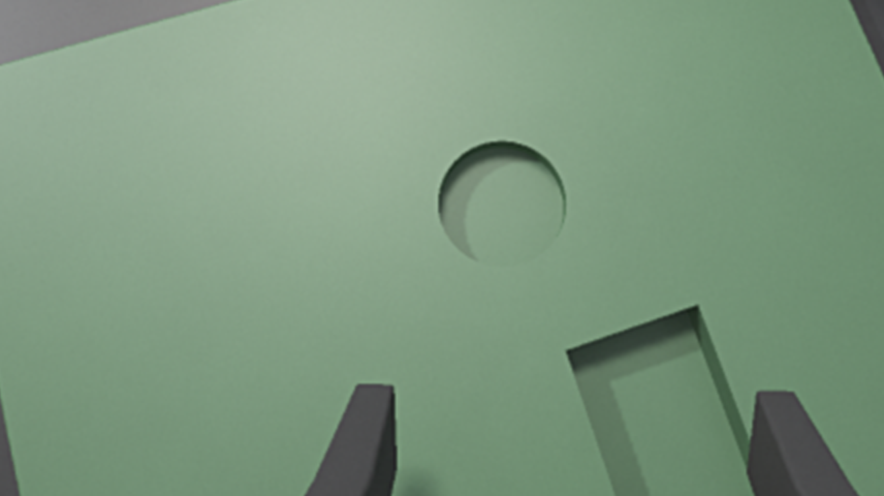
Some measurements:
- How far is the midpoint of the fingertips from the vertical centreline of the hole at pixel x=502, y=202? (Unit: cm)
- 4.9cm
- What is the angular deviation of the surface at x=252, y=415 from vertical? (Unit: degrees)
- 90°
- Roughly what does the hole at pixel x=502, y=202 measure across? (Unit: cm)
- 2.9cm
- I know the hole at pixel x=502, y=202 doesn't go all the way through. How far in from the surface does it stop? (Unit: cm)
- 0.6cm
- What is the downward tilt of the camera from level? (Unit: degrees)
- 81°
